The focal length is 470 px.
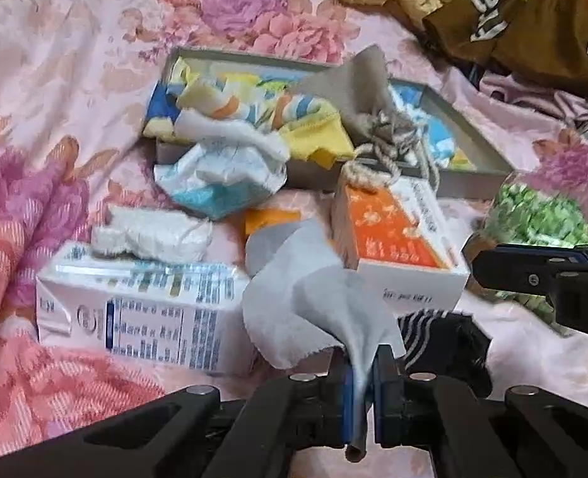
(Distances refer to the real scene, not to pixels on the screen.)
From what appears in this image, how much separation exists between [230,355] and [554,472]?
0.18m

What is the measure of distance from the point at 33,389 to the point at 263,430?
146mm

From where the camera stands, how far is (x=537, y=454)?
0.221 feet

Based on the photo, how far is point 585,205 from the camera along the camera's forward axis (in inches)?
14.91

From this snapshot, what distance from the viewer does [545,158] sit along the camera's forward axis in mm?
530

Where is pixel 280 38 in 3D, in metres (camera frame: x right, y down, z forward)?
(-0.026, -0.291, 0.648)

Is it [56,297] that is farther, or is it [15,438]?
[56,297]

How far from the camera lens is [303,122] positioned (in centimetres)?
36.6

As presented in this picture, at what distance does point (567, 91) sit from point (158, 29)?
580 millimetres

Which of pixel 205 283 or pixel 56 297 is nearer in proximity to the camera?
pixel 56 297

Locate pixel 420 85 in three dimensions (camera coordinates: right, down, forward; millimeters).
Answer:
(175, -219, 629)

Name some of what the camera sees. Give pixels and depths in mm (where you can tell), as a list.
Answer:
- dark striped sock (443, 336)
- grey tray (458, 125)
- orange-and-white box (402, 244): 304 mm
- milk carton (130, 308): 210 mm
- pale grey cloth (307, 295)
- drawstring pouch (364, 87): 435 mm

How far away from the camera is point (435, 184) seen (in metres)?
0.41

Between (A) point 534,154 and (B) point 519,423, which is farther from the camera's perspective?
(A) point 534,154

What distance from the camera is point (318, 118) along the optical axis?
361mm

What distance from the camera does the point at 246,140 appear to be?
0.32 meters

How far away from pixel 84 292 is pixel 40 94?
0.740 feet

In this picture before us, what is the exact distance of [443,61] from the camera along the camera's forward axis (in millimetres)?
732
